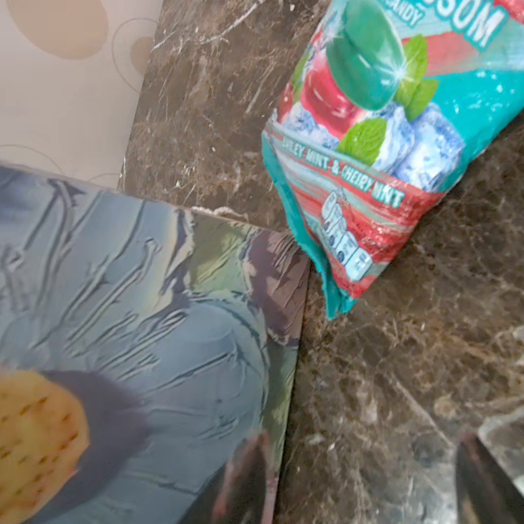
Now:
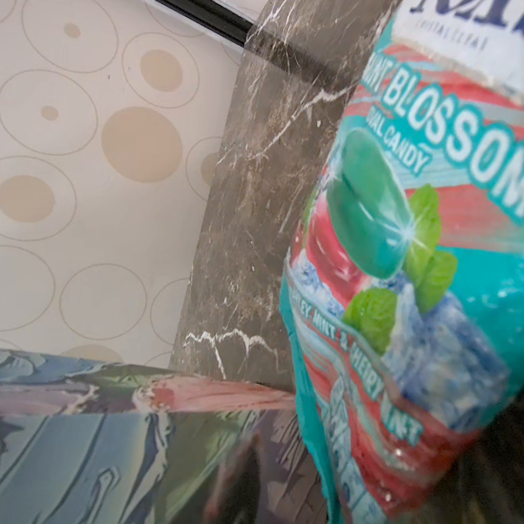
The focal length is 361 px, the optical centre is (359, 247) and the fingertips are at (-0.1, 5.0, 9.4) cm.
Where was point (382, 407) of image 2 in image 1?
[374, 192]
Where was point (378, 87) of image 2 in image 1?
out of view
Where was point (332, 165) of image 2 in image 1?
[330, 28]
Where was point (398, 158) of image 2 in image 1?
[398, 15]
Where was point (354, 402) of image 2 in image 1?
[348, 199]
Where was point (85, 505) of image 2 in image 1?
[139, 258]
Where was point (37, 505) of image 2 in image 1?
[106, 248]
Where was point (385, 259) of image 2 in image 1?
[379, 95]
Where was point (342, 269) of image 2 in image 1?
[339, 109]
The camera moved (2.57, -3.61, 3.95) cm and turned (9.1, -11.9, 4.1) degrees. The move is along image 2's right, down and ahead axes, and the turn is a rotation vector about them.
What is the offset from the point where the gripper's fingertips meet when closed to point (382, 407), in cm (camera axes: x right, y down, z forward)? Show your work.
In image 1: (374, 192)
Lens distortion: small, but non-square pixels can throw off triangulation
Estimated depth ≈ 8.9 cm
Right of the camera ≈ 0.6 cm
Down from the camera ≈ 3.7 cm
From the fingertips = (right, down, depth) - fingertips = (0.6, 3.7, 8.9) - (-0.1, 5.0, 9.4) = (0.7, -1.3, -0.5) cm
If I closed now, would that point be between the fingertips? maybe
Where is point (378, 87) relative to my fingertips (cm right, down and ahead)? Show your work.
In image 1: out of view, so can't triangulate
Estimated depth ≈ 11.2 cm
Right of the camera ≈ 0.6 cm
Down from the camera ≈ -4.7 cm
From the fingertips = (right, down, depth) - fingertips = (0.6, -4.7, 11.2) - (-0.1, 5.0, 9.4) = (0.7, -9.7, 1.8) cm
If I closed now, would that point be between the fingertips? no
